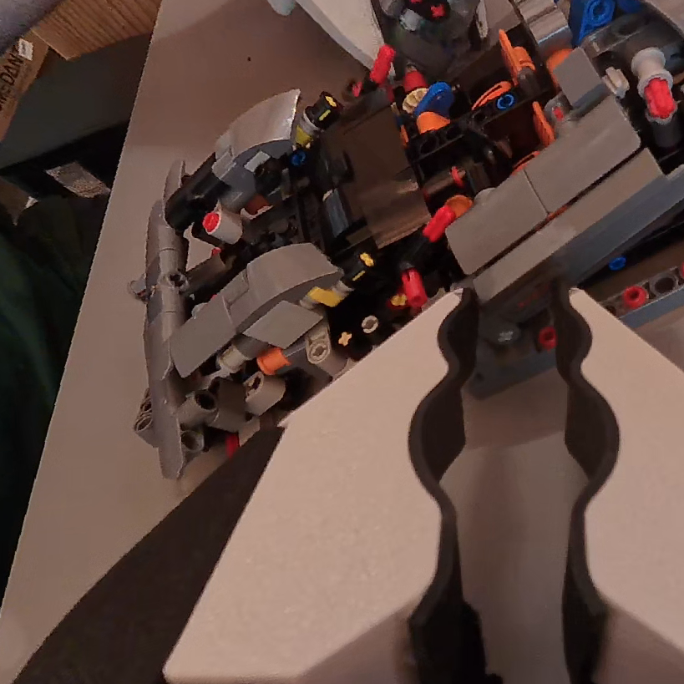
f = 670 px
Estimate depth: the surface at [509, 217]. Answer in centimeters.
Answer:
14.4 centimeters
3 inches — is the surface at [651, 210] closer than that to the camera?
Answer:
No
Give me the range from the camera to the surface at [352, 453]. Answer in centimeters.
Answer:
9.1 centimeters
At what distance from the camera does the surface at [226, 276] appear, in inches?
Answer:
8.4 inches
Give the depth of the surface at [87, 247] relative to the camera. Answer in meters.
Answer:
0.414 meters
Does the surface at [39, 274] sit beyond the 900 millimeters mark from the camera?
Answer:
No
